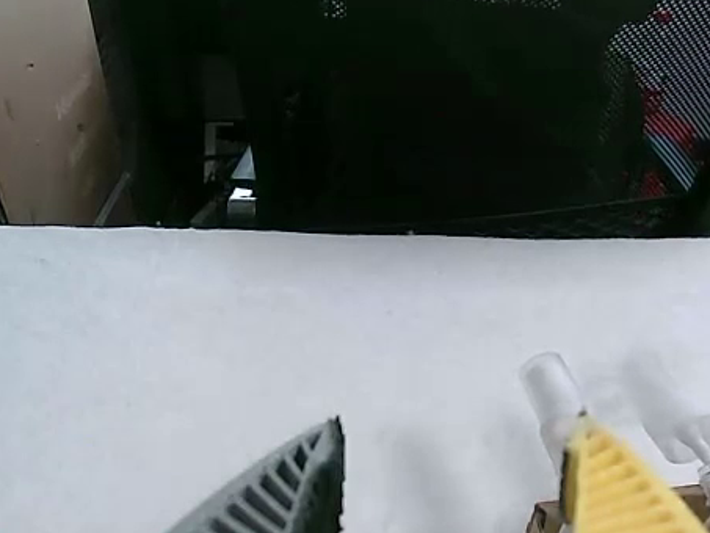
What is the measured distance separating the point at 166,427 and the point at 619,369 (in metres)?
0.22

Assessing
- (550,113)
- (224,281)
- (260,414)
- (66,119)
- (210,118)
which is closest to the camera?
(260,414)

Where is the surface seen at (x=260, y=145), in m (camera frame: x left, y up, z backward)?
(0.081, 0.106, -0.627)

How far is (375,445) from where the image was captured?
31.0 centimetres

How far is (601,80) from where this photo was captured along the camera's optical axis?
1.725 ft

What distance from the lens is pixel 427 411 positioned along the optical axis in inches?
12.85

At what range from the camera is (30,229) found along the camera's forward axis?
447 mm

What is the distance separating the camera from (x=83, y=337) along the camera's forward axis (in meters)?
0.37

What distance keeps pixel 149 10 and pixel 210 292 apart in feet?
4.65

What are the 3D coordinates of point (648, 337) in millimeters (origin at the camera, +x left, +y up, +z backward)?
(-158, -38, -371)

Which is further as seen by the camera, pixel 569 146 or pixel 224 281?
pixel 569 146

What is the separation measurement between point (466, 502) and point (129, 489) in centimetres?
13.7

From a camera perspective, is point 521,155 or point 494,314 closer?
point 494,314

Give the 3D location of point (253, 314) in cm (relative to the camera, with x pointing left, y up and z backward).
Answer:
(5.5, -2.6, -38.3)

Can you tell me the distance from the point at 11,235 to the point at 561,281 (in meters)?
0.33

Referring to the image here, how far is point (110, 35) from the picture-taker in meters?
1.40

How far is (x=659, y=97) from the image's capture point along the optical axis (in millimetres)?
547

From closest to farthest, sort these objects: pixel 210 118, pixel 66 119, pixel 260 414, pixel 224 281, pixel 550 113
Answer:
pixel 260 414, pixel 224 281, pixel 550 113, pixel 66 119, pixel 210 118

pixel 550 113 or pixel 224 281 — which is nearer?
pixel 224 281

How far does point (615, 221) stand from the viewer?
654mm

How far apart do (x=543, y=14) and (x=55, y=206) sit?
91.1cm

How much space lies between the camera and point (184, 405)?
32.9 cm

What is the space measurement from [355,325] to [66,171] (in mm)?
966
